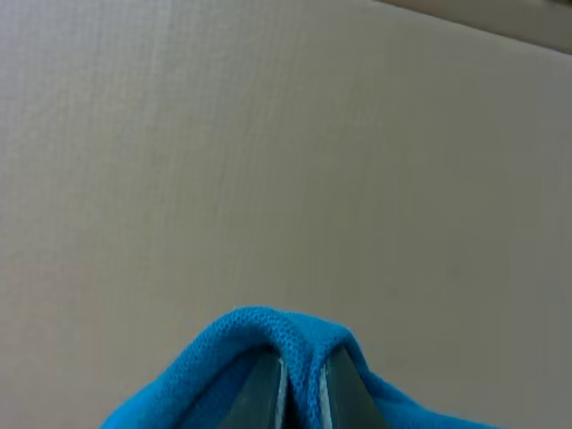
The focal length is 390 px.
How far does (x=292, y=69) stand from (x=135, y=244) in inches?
7.69

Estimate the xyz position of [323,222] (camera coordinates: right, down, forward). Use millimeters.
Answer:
(32, 7, 331)

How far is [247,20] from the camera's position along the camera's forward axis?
296 mm

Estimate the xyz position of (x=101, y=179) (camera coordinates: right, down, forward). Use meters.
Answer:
(-0.150, -0.029, 0.324)

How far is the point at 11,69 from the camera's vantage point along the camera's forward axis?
0.308 metres

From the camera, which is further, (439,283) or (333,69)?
(439,283)

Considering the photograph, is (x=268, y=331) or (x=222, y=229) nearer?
(x=268, y=331)

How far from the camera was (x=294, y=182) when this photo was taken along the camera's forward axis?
323 mm

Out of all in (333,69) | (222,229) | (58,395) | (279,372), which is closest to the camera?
(279,372)

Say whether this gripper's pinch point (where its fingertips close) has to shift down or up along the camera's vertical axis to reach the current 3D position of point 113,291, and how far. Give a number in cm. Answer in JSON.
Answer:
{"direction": "down", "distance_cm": 3.3}

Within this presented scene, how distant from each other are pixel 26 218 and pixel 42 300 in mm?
74

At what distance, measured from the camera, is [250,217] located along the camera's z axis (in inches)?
12.97

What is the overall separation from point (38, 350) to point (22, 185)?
0.151m

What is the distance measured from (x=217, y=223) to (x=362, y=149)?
13.6 centimetres

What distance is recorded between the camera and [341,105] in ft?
1.012

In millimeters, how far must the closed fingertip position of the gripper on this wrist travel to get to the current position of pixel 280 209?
236

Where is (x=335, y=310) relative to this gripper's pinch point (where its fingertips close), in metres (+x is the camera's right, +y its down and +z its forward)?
(0.041, 0.053, 0.255)

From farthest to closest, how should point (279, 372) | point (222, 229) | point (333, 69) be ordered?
point (222, 229), point (333, 69), point (279, 372)

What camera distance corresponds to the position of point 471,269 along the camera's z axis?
342 millimetres

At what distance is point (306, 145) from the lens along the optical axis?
316 mm

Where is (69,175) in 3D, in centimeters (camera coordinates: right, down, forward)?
(-17.6, -3.2, 32.4)

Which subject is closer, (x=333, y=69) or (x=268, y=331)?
(x=268, y=331)

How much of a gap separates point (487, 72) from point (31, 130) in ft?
1.209

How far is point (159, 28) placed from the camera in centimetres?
29.9

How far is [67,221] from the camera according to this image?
1.089 ft

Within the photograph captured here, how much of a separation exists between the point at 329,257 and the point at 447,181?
120 mm

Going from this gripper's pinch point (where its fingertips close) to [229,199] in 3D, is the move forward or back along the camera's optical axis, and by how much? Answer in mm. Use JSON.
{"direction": "forward", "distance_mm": 231}
